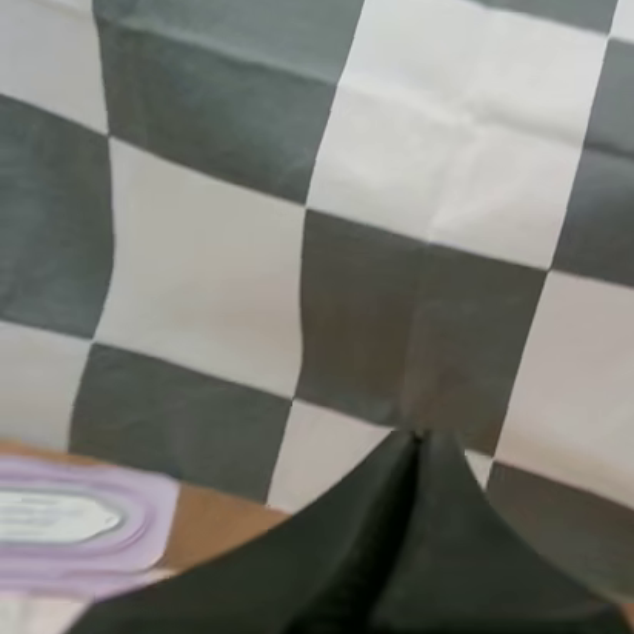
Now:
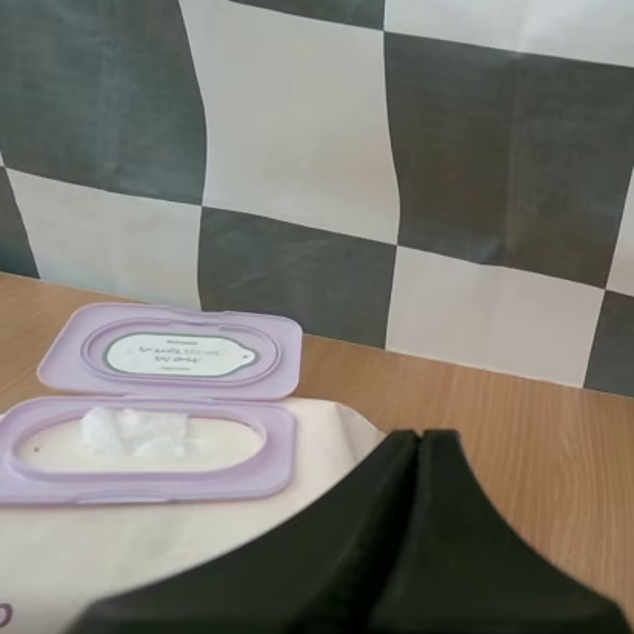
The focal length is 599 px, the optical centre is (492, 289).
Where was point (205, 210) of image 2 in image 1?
[95, 345]
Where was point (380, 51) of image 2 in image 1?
[300, 225]
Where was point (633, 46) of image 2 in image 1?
[527, 248]
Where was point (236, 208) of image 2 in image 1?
[129, 347]
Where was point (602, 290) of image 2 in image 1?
[491, 458]
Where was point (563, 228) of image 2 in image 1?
[457, 398]
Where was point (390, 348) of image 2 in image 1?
[271, 504]
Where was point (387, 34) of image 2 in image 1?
[308, 211]
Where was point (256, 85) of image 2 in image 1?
[173, 235]
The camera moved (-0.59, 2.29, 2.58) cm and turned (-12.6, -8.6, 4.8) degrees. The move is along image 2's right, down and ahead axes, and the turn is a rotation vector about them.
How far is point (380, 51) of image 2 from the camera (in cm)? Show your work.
Same point in image 1: (300, 225)
Lens distortion: small
Without the rotation = (300, 225) rotated by (12.6, 8.6, -4.8) degrees = (379, 104)
Disparity in y = 104 - 51 = 53 px
Pixels from centre = 104 - 289 = -185 px
Depth = (focal length * move down - pixels from centre * move ahead) / disparity = (599 * 2.29 - (-185) * 2.58) / 53 = (1371.71 - (-477.3)) / 53 = 1849.01 / 53 = 34.9 cm
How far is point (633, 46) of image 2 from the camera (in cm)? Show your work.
Same point in image 1: (527, 248)
Lens distortion: small
Without the rotation = (527, 248) rotated by (12.6, 8.6, -4.8) degrees = (613, 102)
Disparity in y = 102 - 46 = 56 px
Pixels from centre = 102 - 289 = -187 px
Depth = (focal length * move down - pixels from centre * move ahead) / disparity = (599 * 2.29 - (-187) * 2.58) / 56 = (1371.71 - (-482.46)) / 56 = 1854.17 / 56 = 33.1 cm
